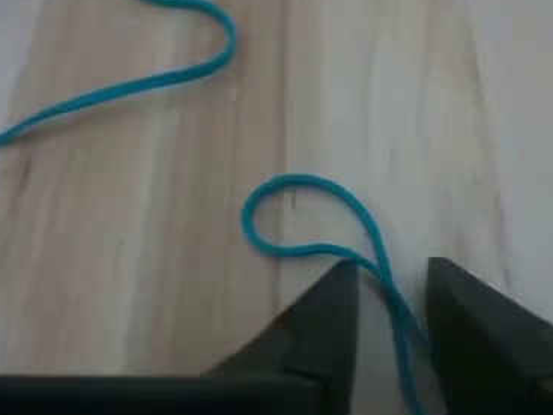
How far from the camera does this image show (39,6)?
135mm

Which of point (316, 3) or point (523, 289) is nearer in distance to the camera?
point (523, 289)

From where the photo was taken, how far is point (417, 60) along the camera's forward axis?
0.361 feet

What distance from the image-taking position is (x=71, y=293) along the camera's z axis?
105mm

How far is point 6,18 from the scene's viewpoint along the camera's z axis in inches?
5.32

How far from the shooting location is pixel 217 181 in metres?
0.11

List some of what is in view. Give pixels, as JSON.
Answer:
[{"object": "larger teal band", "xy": [59, 48]}, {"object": "small teal band", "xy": [313, 206]}]

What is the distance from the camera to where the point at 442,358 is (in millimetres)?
86

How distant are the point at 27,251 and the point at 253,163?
0.165 ft

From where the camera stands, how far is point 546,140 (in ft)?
0.30

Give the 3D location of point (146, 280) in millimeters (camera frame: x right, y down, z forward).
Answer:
(-26, 14, 103)

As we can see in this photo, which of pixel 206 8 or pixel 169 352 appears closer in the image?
pixel 169 352

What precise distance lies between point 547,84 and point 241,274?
78 mm

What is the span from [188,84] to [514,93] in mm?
75

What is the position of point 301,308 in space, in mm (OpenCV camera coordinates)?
(4, 16, 80)

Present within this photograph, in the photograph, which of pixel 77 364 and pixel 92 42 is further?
pixel 92 42

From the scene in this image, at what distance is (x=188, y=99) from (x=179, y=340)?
0.05 m

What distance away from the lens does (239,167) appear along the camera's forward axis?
109 millimetres
